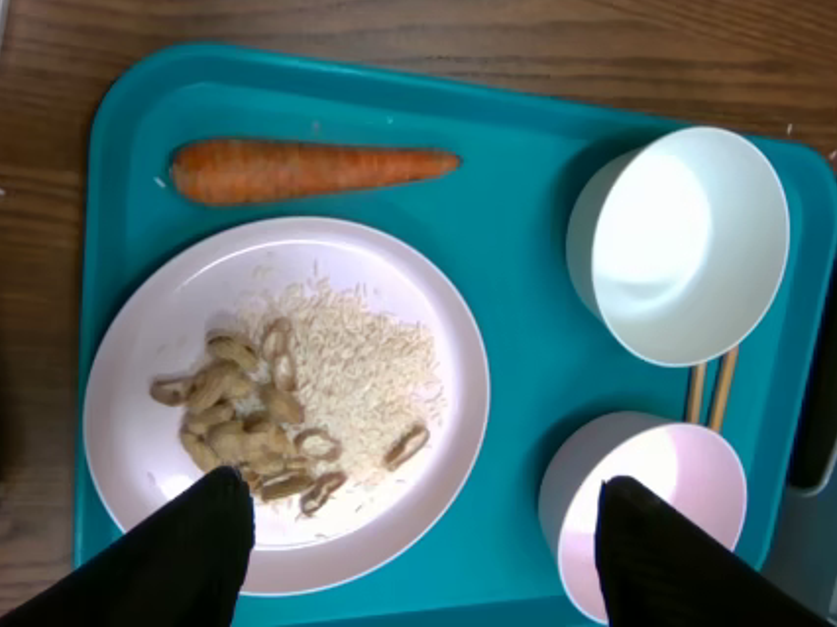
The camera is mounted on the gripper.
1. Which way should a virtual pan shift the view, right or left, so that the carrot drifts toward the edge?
right
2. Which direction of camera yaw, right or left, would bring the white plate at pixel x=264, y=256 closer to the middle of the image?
left
